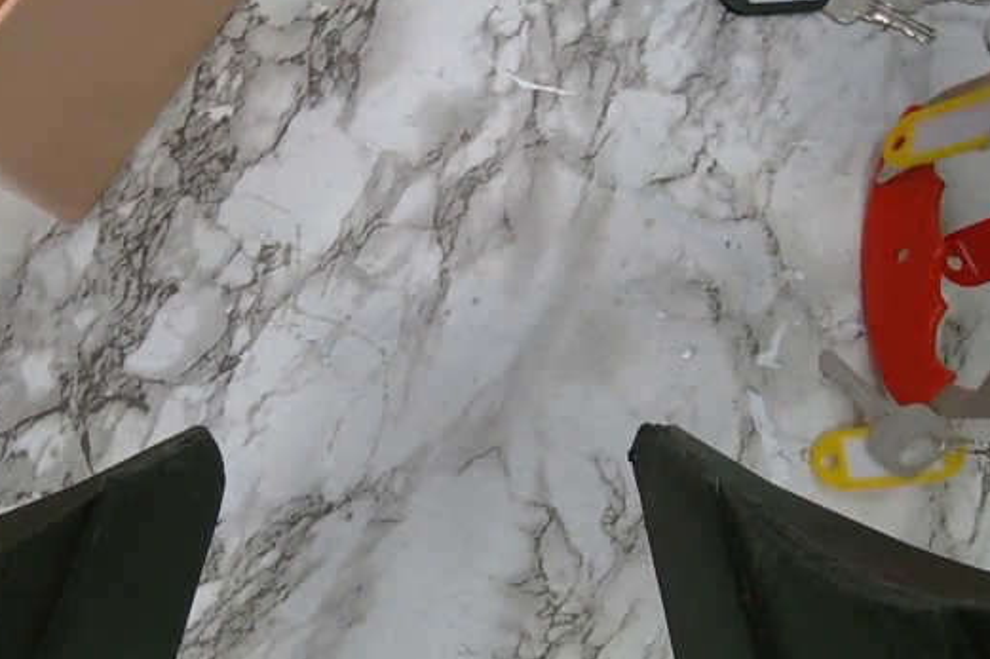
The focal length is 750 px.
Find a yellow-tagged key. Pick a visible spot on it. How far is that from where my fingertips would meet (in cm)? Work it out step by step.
Where the fingertips would meet: pixel (428, 442), depth ≈ 14.9 cm
Yellow-tagged key: pixel (954, 126), depth ≈ 24.8 cm
Ahead = object depth − fingertip depth = 24.8 − 14.9 = 9.9 cm
Right of the fingertips ≈ 17.2 cm
Down from the fingertips ≈ -9.4 cm
Distance = √(ahead² + right² + down²) = √(9.9² + 17.2² + (-9.4)²) = 22.0 cm
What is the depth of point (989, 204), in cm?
29.8
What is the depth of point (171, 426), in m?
0.253
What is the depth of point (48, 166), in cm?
22.7
